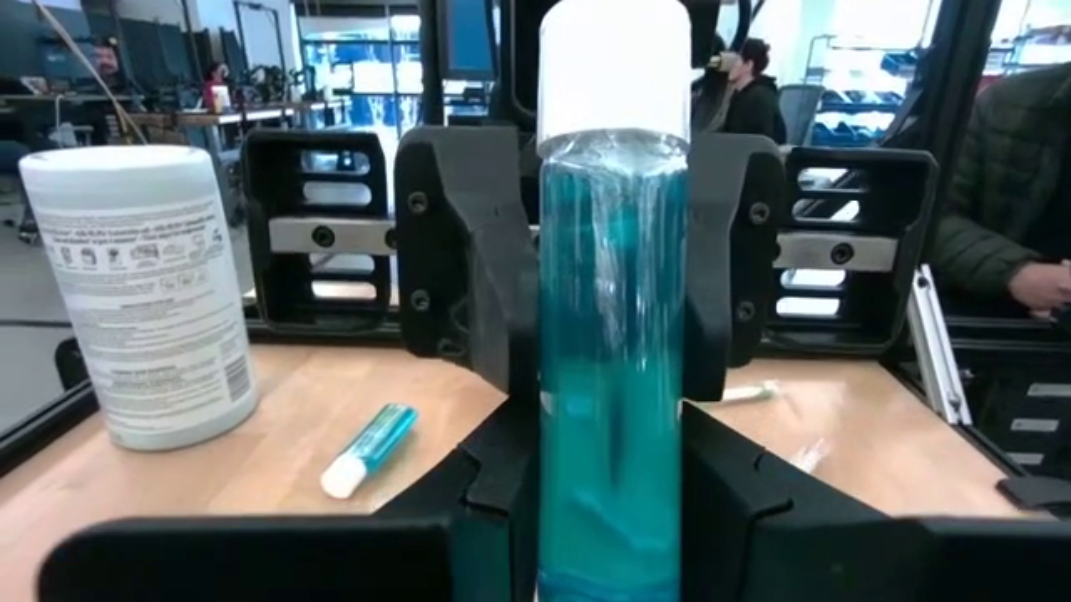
Say right or left: which way should the small teal tube near (370, 450) move to be centred horizontally in this photo? Answer: right
quick one: in the image, would the white cap near (614, 42) go down or up to get to the small teal tube near (370, 450)? Answer: down
Is the white cap near (614, 42) a place that the tall whitish canister near (124, 199) reaches by moving closer to the camera or farther from the camera? Answer: closer
The small teal tube near (370, 450) is where the tall whitish canister near (124, 199) has to end up. Which way does it move, left or right? Answer: right
To head to the tall whitish canister near (124, 199), should the small teal tube near (370, 450) move down or up in the image? Answer: up
Which way must the white cap near (614, 42) move to reach the tall whitish canister near (124, 199), left or right? Answer: left
Relative to the camera, is the white cap near (614, 42) closer or farther than the small teal tube near (370, 450)? Answer: closer
